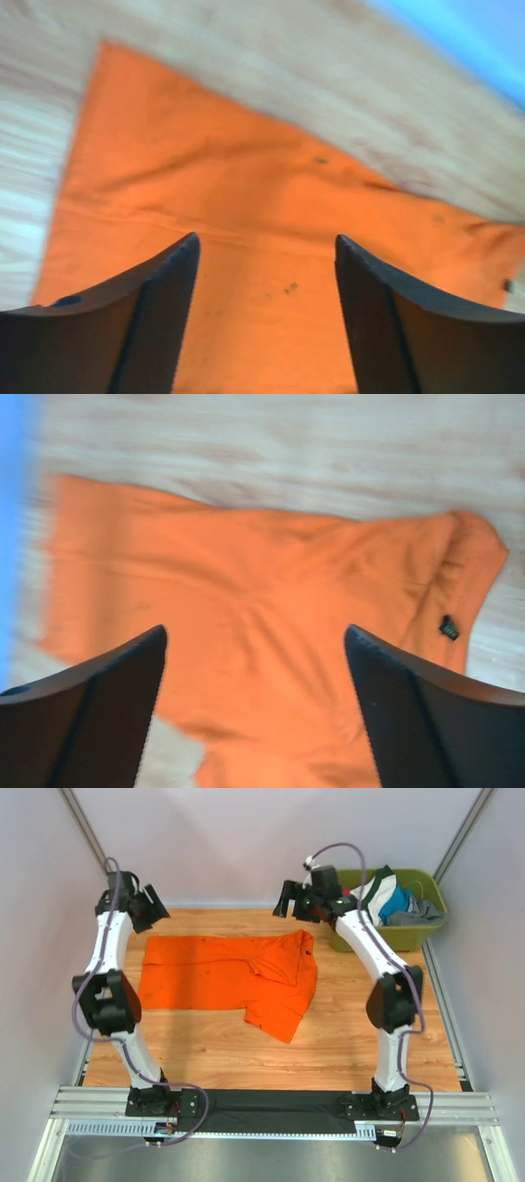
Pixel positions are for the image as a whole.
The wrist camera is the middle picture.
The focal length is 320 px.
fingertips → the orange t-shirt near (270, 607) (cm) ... 20.6
